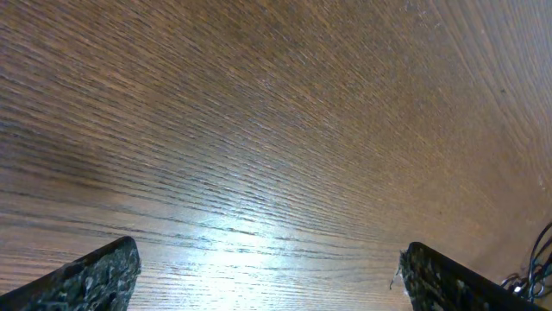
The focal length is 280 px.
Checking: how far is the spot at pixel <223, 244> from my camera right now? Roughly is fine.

139 millimeters from the camera.

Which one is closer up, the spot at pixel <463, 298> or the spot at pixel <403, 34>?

That's the spot at pixel <463, 298>.

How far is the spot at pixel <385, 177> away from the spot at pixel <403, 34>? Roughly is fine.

Straight line: 86 millimeters.

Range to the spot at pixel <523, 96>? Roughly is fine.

Close to 236 millimeters.

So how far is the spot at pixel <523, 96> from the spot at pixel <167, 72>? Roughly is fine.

My estimate is 284 millimeters.

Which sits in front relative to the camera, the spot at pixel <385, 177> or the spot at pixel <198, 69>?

The spot at pixel <198, 69>, I think.

